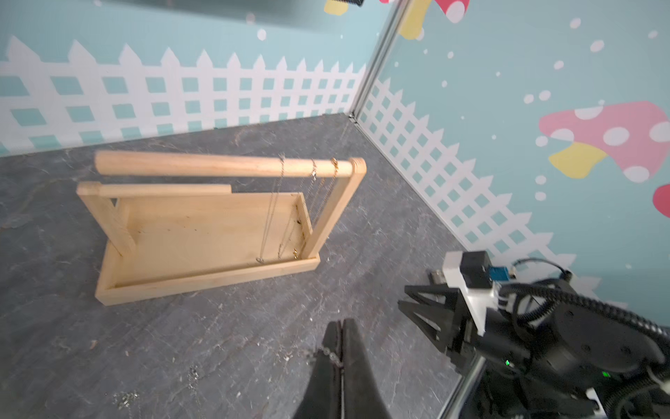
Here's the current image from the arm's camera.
Measured from the camera, the spot at <129, 142> sits behind the side post @ <333, 214> by 13.6 centimetres.
From the lens, the spot at <344, 191> is about 29.4 centimetres away.
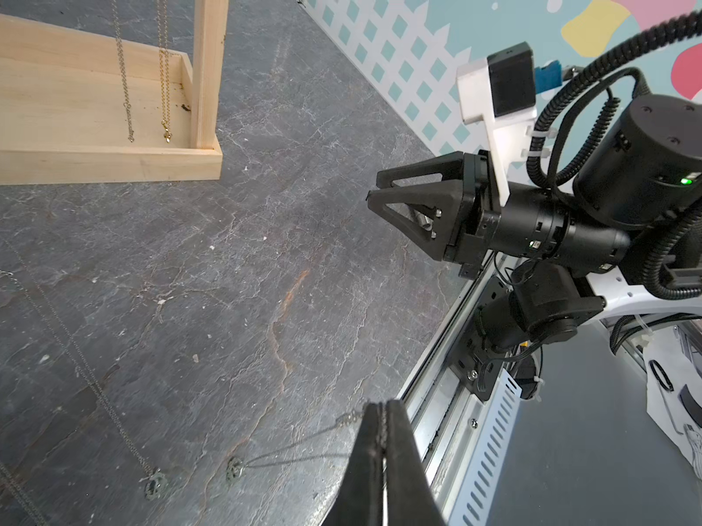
Measured from the camera, the spot at <368, 289> sits behind the grey stone-look mat @ <182, 296> by 8.9 centimetres.
From the lens, the spot at <257, 409> is about 25.8 centimetres away.
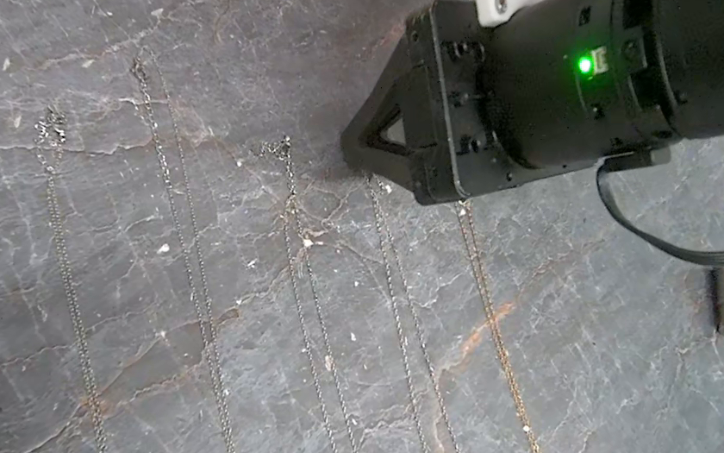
From the lens, the spot at <342, 151> is about 30.4 centimetres away.
